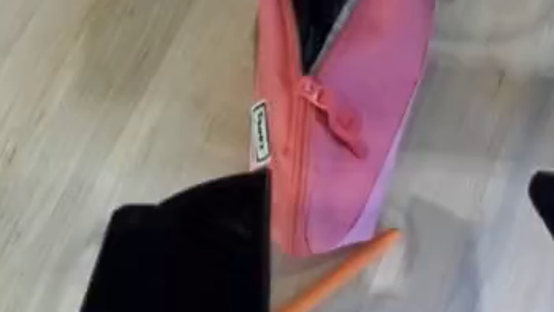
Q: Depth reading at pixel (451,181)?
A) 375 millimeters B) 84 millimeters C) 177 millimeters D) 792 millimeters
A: A
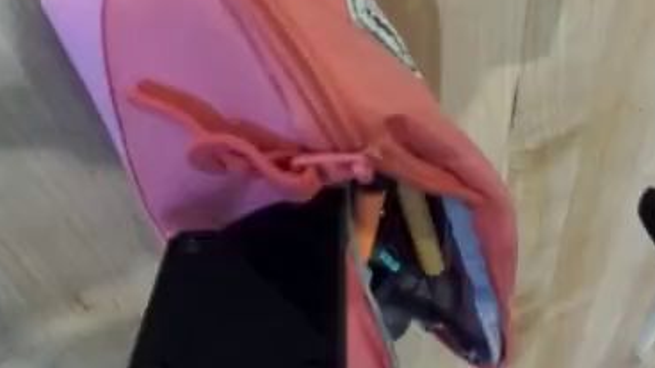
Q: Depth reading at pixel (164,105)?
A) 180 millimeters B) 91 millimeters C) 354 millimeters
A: A
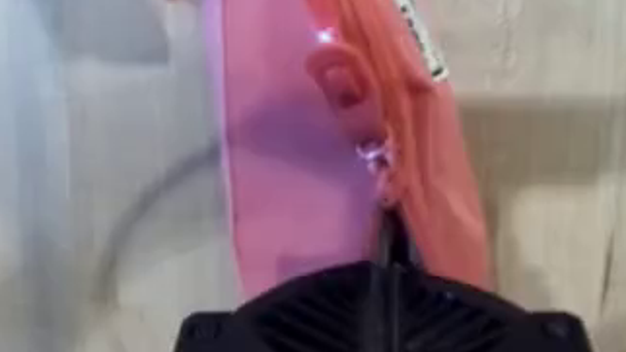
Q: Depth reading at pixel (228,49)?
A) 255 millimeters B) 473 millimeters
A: A
